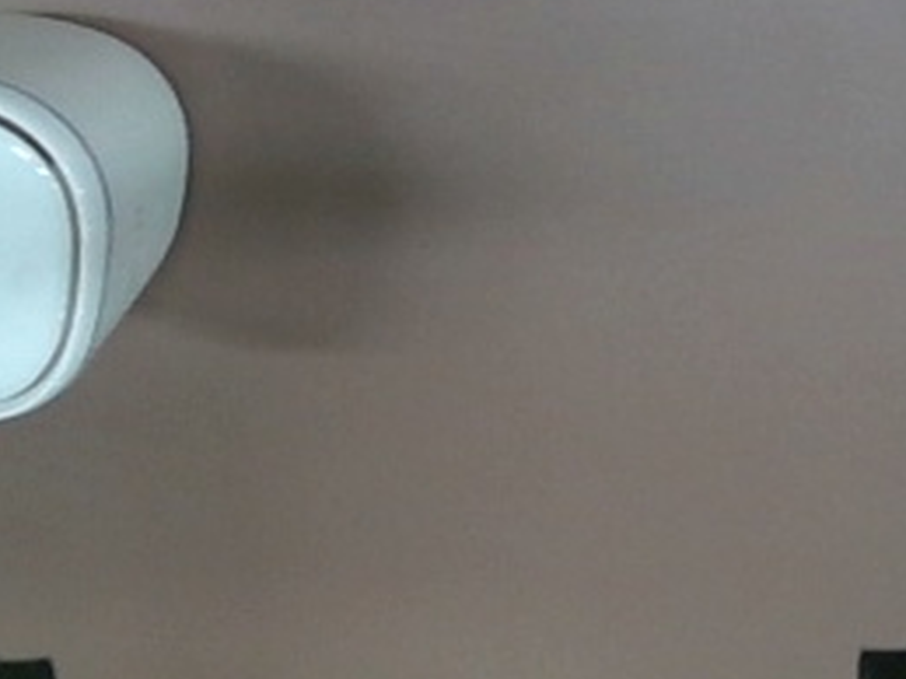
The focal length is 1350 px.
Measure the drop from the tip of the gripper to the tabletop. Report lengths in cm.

I'd estimate 43.6 centimeters.

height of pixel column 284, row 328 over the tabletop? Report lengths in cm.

It's 0.0 centimeters up.

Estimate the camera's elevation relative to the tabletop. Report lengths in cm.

It's 56.9 centimeters up.

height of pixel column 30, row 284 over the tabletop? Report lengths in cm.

Its height is 13.7 centimeters.

